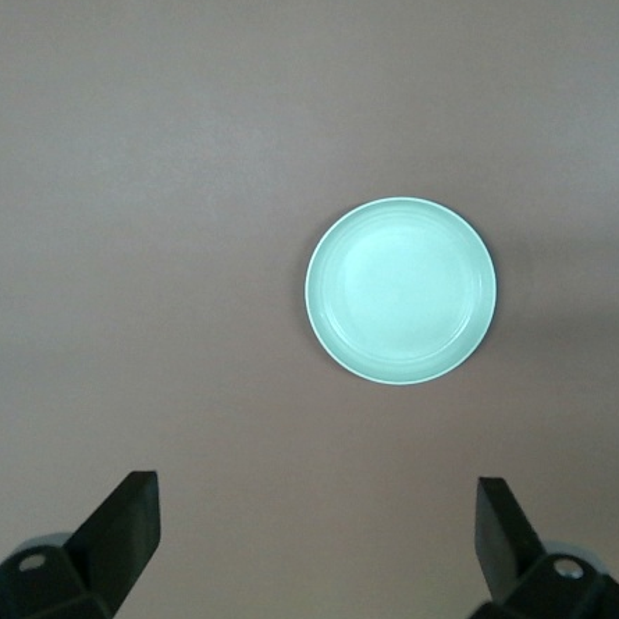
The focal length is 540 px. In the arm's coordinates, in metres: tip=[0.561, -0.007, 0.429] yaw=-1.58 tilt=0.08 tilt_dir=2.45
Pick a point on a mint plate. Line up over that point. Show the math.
Mint plate: at (399, 292)
Going straight down, the gripper lands at: (362, 297)
Offset right in the image ~ 0.041 m
Offset up in the image ~ 0.005 m
Image right, in the arm's axes = (cos(yaw), sin(yaw)) = (cos(-1.58), sin(-1.58)) = (-0.009, -1.000)
Image up, in the arm's axes = (-sin(yaw), cos(yaw)) = (1.000, -0.009)
Move = offset right * image right + offset up * image up = 0.041 * (-0.009, -1.000) + 0.005 * (1.000, -0.009) = (0.005, -0.041) m
Target = tip + move = (0.561, -0.007) + (0.005, -0.041) = (0.566, -0.048) m
Distance to move = sqrt(0.005**2 + (-0.041)**2) = 0.041 m
Lined up already (within 0.02 m)? 0.041 >= 0.02, so no
